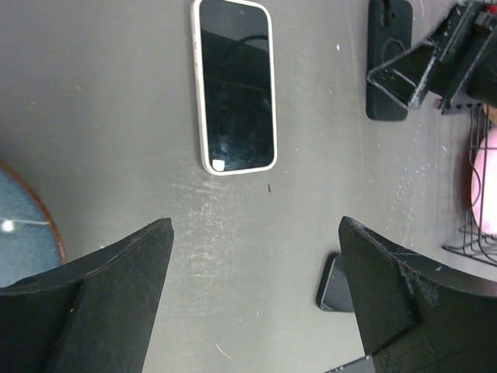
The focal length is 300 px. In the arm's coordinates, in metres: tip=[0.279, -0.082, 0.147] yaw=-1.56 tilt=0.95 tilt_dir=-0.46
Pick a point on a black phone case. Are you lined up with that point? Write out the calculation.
Black phone case: pixel (390, 15)
Where the gripper would land, going straight down: (173, 201)
Offset right in the image ≈ 0.266 m
Offset up in the image ≈ 0.214 m
Image right, in the arm's axes = (cos(yaw), sin(yaw)) = (cos(-1.56), sin(-1.56)) = (0.011, -1.000)
Image up, in the arm's axes = (-sin(yaw), cos(yaw)) = (1.000, 0.011)
Move = offset right × image right + offset up × image up = 0.266 × (0.011, -1.000) + 0.214 × (1.000, 0.011) = (0.217, -0.264) m
New position = tip + move = (0.279, -0.082) + (0.217, -0.264) = (0.496, -0.346) m
Distance to move = √(0.217² + (-0.264)²) = 0.342 m
Lined up (within 0.02 m)? 0.342 ≥ 0.02, so no
